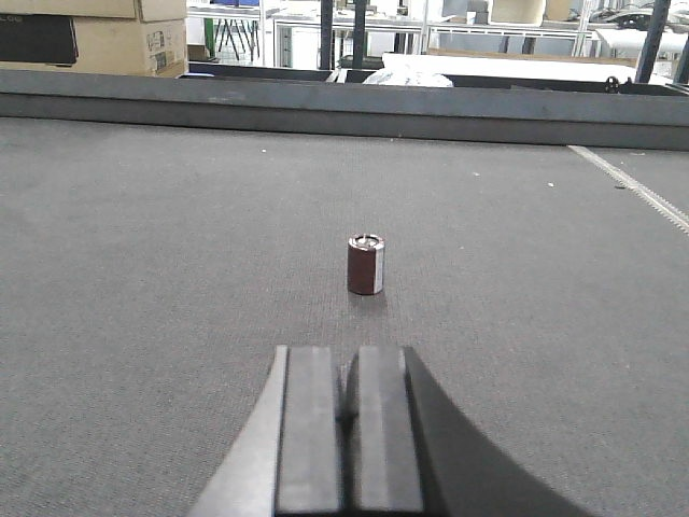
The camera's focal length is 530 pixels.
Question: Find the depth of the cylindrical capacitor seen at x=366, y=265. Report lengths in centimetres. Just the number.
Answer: 42.2

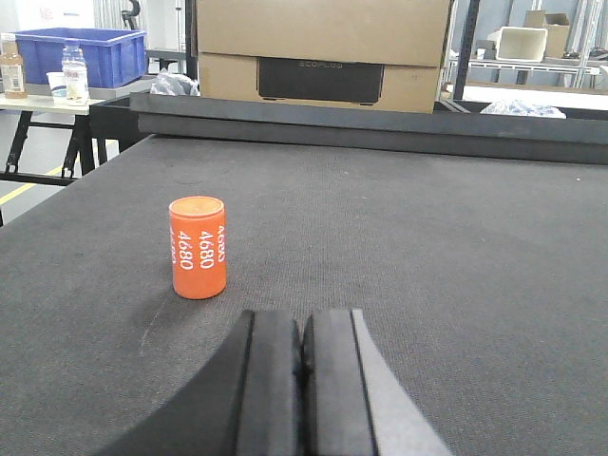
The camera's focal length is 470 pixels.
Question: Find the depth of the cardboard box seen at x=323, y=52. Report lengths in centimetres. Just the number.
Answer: 88.2

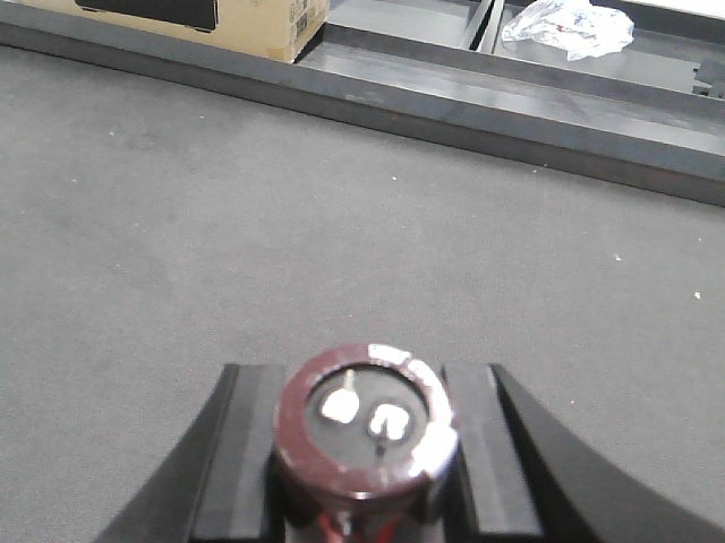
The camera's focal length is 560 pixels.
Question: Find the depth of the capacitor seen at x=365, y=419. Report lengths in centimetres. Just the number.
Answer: 9.1

